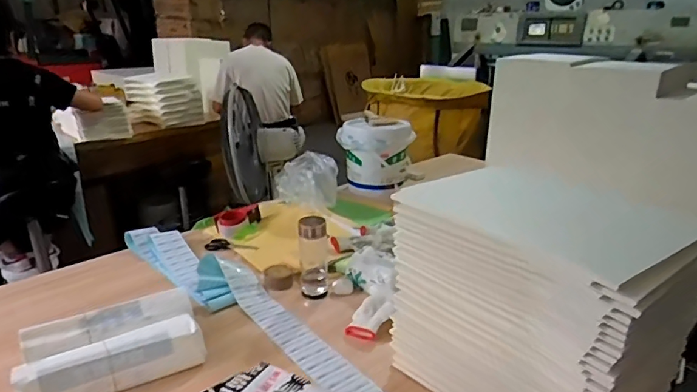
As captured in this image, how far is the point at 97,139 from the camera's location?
246.5cm

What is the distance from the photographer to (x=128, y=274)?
1176 millimetres

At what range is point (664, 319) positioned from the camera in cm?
101.2

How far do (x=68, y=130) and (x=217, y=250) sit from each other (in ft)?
5.55

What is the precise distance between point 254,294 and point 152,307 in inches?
9.28

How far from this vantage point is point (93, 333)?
88.8 centimetres

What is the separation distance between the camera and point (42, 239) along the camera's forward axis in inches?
82.37

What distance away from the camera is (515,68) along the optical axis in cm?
150.5

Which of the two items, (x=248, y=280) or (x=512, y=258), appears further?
(x=248, y=280)

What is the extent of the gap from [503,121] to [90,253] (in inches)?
84.25

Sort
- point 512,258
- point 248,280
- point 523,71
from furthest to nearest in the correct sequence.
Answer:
point 523,71 → point 248,280 → point 512,258

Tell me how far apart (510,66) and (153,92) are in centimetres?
188.6

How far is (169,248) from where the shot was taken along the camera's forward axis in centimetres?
128.0

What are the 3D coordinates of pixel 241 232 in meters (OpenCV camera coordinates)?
(-0.304, 0.103, 1.376)

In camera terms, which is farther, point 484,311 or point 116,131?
point 116,131

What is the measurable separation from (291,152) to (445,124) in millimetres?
1303

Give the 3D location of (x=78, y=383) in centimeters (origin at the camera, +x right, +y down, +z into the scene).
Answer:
(-44.8, 31.0, 79.2)

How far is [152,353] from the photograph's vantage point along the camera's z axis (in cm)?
84.6

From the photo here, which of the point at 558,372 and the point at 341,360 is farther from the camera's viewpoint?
the point at 341,360

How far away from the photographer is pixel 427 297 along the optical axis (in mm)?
806

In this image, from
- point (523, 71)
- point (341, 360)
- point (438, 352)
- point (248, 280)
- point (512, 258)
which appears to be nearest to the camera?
point (512, 258)

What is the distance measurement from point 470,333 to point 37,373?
692mm

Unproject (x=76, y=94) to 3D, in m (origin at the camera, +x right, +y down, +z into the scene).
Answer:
(-1.140, -0.426, 2.013)
